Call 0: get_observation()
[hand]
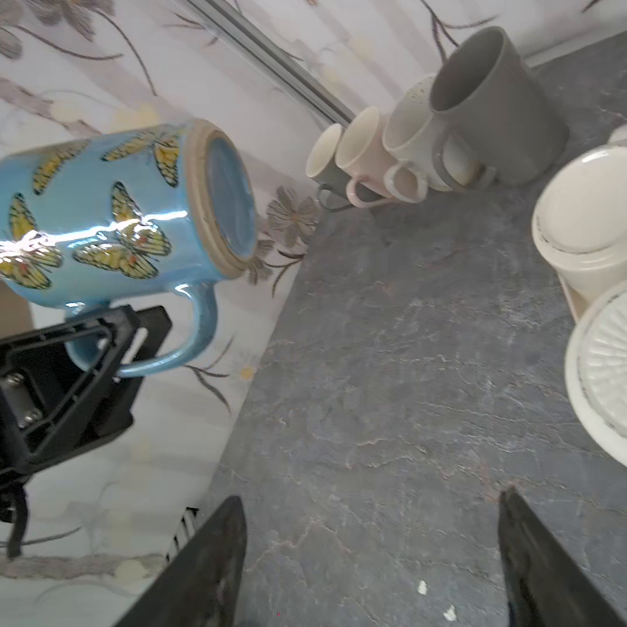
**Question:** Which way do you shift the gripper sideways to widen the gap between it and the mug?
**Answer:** Right

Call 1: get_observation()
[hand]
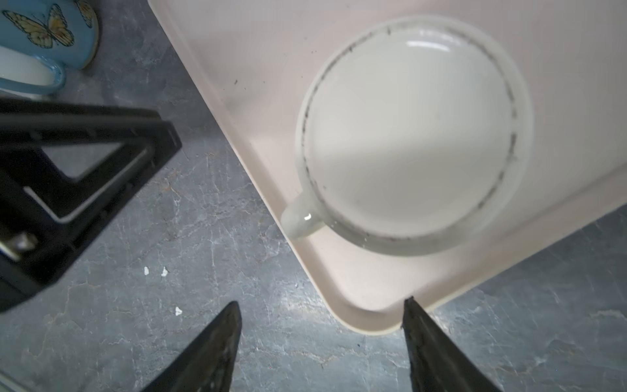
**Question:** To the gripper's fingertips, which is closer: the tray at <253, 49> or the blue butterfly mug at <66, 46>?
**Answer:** The tray

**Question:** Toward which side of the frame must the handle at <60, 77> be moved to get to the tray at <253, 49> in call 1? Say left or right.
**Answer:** Right

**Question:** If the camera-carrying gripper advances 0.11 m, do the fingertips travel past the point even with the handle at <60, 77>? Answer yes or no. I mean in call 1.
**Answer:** No

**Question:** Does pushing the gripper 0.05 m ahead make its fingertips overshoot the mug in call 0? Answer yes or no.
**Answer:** No

